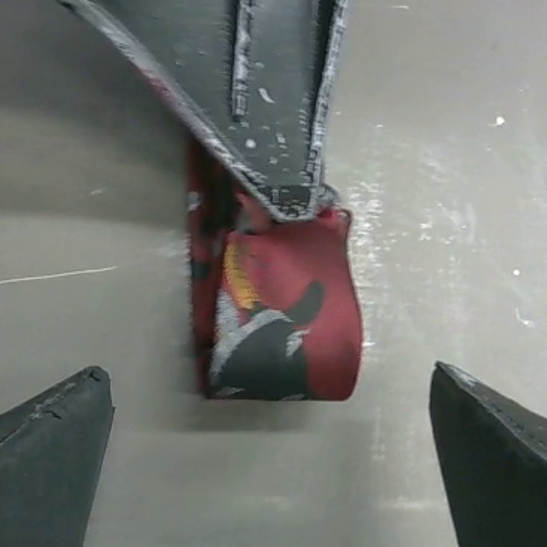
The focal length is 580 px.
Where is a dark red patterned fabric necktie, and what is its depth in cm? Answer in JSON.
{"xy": [277, 319], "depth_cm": 15.4}
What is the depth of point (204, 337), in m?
0.174
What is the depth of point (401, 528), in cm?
17.2
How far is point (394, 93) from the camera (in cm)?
20.0
